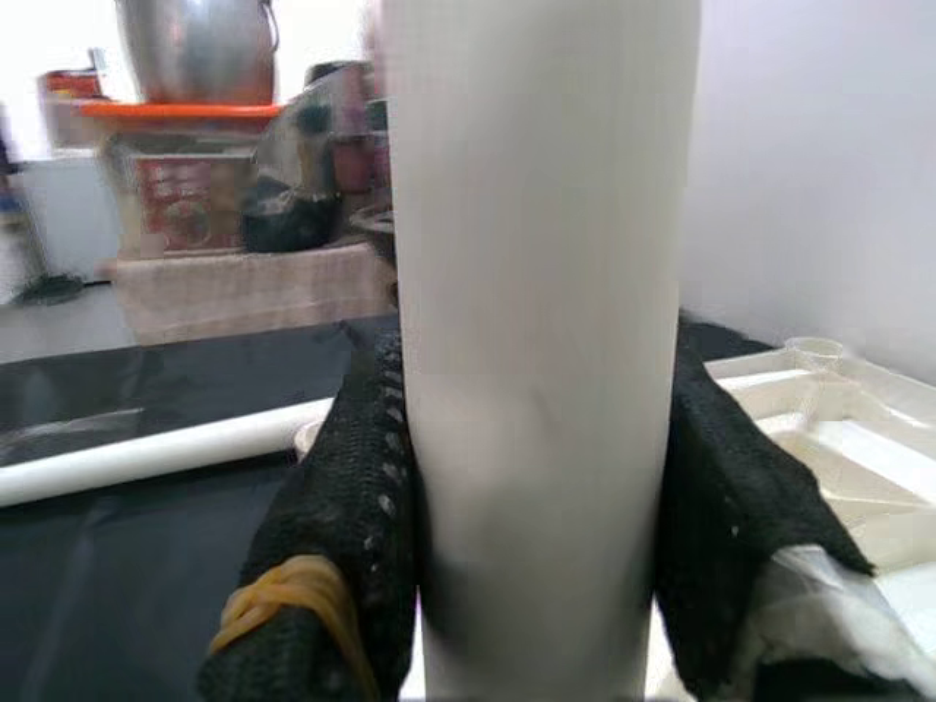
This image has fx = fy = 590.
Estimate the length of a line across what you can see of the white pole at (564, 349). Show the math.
True size ≈ 2.9 cm
Edge pixels: (404, 349), (672, 349)
Apparent size = 672 - 404 = 268 px
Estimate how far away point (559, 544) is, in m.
0.063
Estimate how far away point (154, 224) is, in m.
1.059
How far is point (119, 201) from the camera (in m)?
1.047
